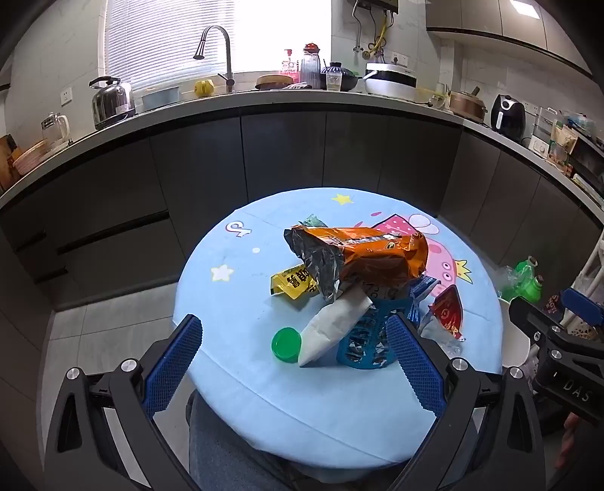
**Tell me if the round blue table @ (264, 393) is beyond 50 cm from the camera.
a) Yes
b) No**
b

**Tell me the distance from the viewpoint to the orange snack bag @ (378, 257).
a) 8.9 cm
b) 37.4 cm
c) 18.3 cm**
c

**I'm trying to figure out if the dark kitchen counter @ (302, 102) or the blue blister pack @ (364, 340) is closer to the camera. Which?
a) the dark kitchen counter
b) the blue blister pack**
b

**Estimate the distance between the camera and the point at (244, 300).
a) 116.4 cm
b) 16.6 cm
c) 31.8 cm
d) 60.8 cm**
c

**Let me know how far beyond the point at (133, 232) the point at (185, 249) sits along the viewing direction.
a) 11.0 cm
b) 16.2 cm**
b

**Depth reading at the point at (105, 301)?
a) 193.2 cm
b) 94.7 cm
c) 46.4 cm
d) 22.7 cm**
b

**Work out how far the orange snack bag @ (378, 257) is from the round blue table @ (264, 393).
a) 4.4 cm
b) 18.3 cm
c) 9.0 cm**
b

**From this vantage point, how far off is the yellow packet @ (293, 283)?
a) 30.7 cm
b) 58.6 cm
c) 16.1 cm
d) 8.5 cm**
a

